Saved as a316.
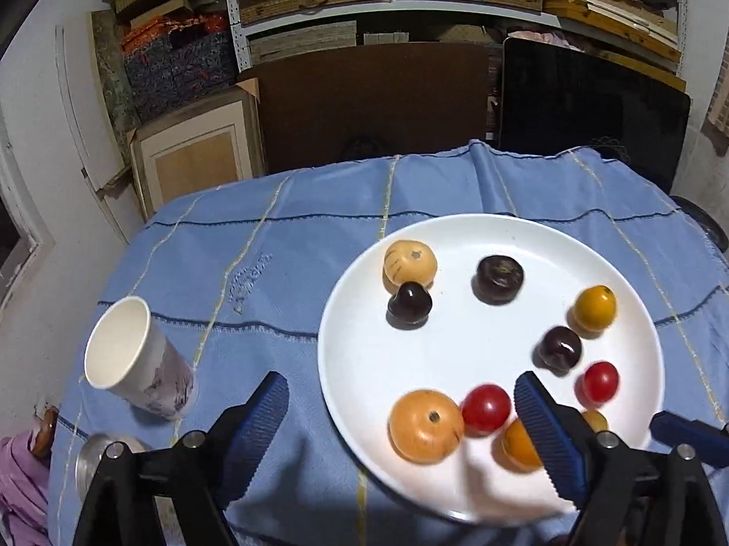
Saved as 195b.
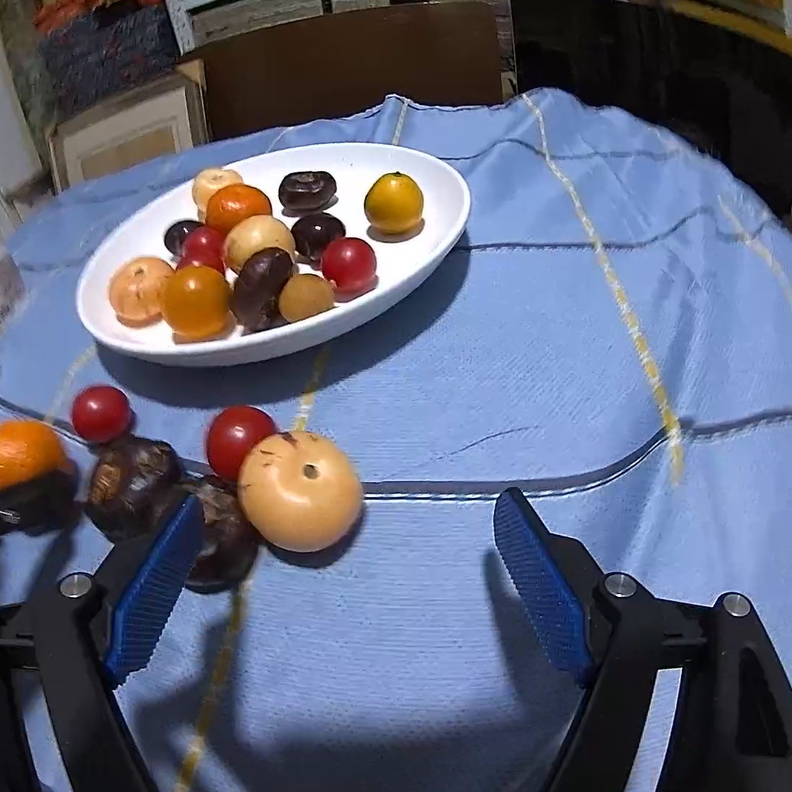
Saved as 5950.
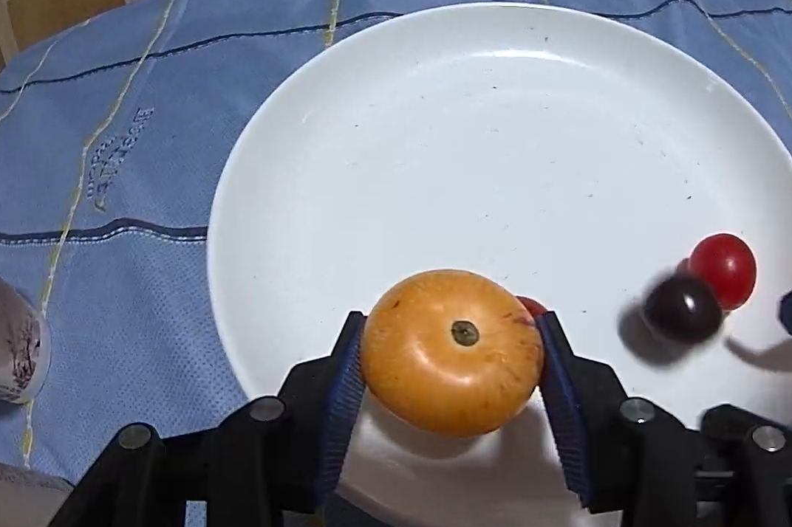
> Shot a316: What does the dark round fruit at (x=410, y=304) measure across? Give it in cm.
Around 2.8 cm
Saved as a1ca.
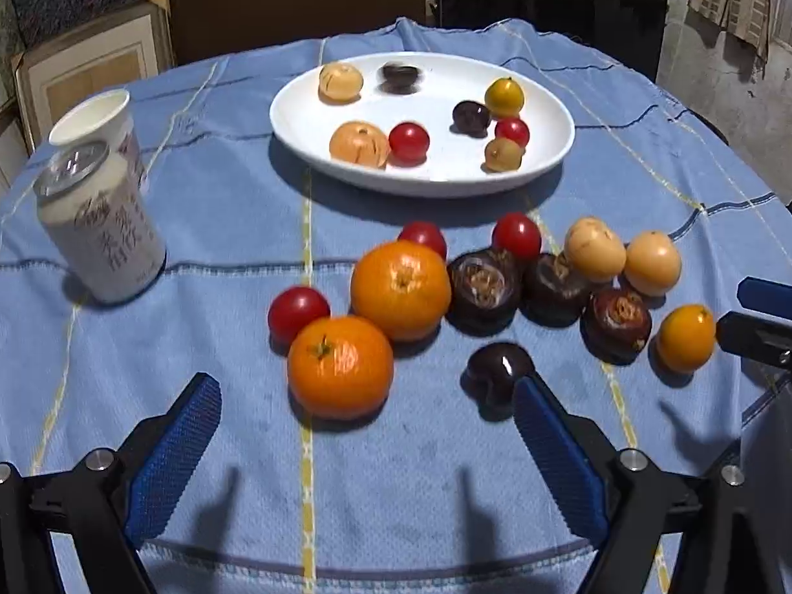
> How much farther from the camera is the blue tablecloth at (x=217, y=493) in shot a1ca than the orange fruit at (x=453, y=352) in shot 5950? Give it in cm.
5.1 cm
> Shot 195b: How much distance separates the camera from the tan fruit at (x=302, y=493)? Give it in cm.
Around 13.6 cm
